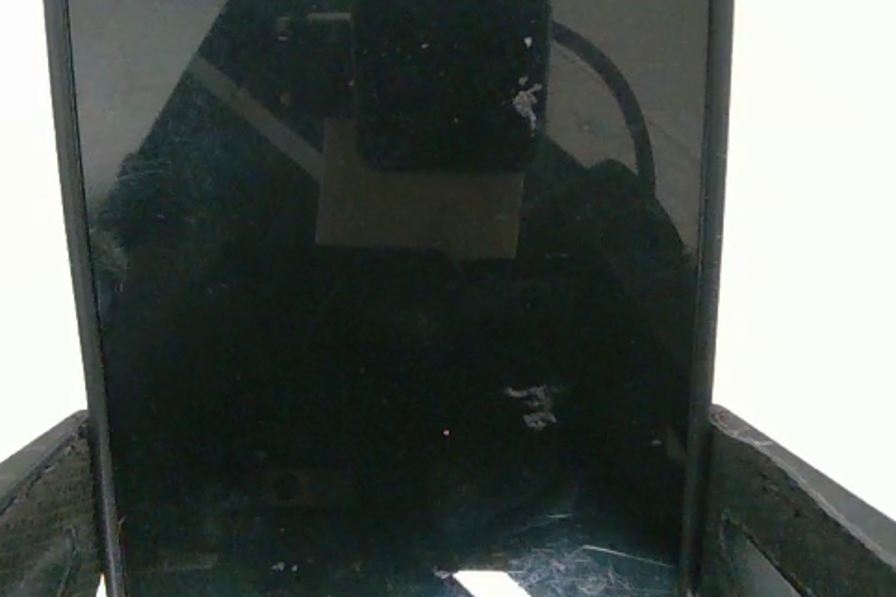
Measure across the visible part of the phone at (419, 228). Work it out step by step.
Real span ≈ 7.4 cm
Edge pixels: (70, 234), (719, 224)
Span in pixels = √((719 - 70)² + (234 - 224)²) = 649 px
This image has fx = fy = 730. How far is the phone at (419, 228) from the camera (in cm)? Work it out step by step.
Distance = focal length · real span / span in pixels = 730 · 7.4 / 649 = 8.3 cm
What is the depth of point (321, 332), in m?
0.083
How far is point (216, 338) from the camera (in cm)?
8.3
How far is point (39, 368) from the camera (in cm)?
17.2
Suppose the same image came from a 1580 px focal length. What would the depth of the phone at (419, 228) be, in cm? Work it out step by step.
Distance = focal length · real span / span in pixels = 1580 · 7.4 / 649 = 18.0 cm
